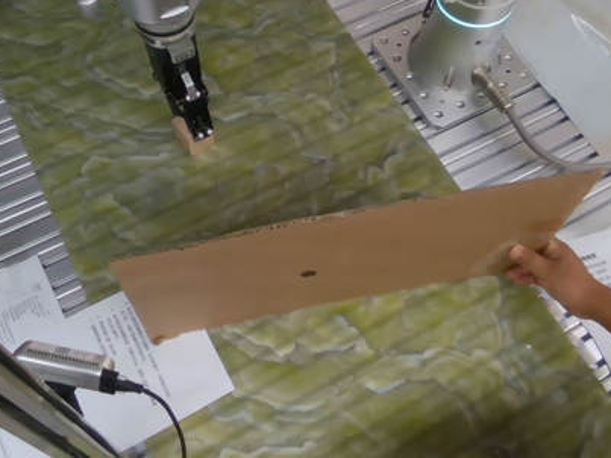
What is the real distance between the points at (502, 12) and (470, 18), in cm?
5.0
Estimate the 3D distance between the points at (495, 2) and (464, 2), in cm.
4.4
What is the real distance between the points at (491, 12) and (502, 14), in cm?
2.6
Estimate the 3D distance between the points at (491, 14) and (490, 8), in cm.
1.6
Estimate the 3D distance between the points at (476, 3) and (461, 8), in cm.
2.7
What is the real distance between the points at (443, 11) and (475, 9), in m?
0.059
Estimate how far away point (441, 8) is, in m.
1.100
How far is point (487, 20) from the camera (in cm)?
107.8
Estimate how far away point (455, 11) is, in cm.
107.8
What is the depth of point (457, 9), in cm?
107.4
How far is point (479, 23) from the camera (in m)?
1.082
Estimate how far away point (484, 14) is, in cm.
106.4
